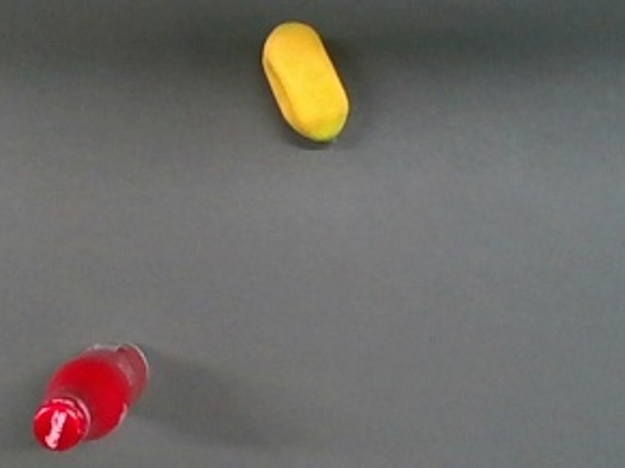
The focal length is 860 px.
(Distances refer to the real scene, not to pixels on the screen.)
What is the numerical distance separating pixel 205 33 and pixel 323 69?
0.10 m

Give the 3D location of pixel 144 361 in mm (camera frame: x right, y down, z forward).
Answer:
(-124, 95, 621)

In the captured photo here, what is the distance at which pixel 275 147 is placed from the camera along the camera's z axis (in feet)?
2.07

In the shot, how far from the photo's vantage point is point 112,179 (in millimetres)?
624

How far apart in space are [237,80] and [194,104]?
36 millimetres

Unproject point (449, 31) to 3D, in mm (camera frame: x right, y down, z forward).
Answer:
(96, -145, 641)

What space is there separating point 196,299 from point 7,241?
0.15m

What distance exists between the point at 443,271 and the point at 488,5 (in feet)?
0.63

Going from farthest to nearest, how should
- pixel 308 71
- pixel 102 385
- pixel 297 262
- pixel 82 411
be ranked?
1. pixel 297 262
2. pixel 308 71
3. pixel 102 385
4. pixel 82 411

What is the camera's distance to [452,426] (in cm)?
64.3

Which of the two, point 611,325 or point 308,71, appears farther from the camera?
point 611,325

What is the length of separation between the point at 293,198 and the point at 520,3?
211 millimetres

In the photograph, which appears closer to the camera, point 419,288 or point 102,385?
point 102,385

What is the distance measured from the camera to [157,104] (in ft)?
2.06

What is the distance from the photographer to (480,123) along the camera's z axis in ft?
2.11

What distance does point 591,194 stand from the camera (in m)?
0.65

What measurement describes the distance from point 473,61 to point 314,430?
0.957ft

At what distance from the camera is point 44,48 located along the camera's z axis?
24.45 inches

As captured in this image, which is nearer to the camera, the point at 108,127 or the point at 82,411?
the point at 82,411

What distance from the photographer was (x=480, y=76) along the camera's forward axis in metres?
0.64

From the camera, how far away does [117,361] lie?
0.56 metres

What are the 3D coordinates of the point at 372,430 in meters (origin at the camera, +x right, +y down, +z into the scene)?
(0.044, 0.146, 0.638)

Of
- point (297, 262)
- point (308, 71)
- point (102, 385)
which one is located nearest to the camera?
point (102, 385)
